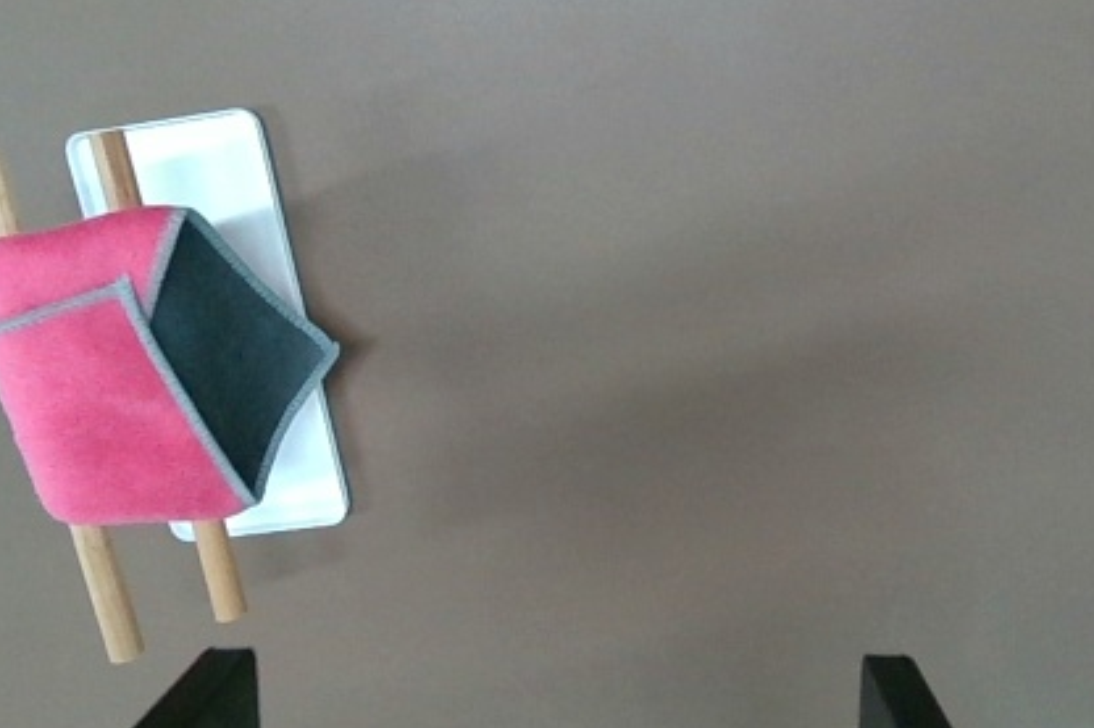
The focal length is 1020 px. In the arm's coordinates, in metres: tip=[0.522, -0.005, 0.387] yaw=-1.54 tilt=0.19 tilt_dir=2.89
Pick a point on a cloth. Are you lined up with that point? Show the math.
Cloth: pixel (151, 369)
Going straight down, the gripper lands at: (647, 205)
Offset right in the picture ≈ -0.218 m
Offset up in the picture ≈ -0.046 m
Picture right, in the arm's axes = (cos(yaw), sin(yaw)) = (cos(-1.54), sin(-1.54)) = (0.031, -1.000)
Picture up, in the arm's axes = (-sin(yaw), cos(yaw)) = (1.000, 0.031)
Move = offset right × picture right + offset up × picture up = -0.218 × (0.031, -1.000) + (-0.046) × (1.000, 0.031) = (-0.053, 0.217) m
Goal = tip + move = (0.522, -0.005) + (-0.053, 0.217) = (0.469, 0.212) m
Length of the move = √((-0.053)² + 0.217²) = 0.223 m
Lined up (within 0.02 m)? 0.223 ≥ 0.02, so no
